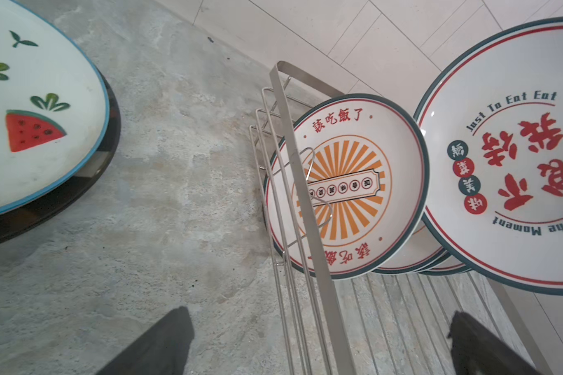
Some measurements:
- Does the part of the dish rack @ (367,345) lie within pixel columns width / 2 to width?
= yes
- If the image is split into two equal columns numbered 0 and 1 from the right, which holds the plate @ (552,206), column 0 or column 1?
= column 0
- With the camera held level facing north, which way from centre lies the dish rack @ (367,345), west or east?
= east
- Which half of the picture (left or right) would you mask so that the plate @ (552,206) stays visible?
= left
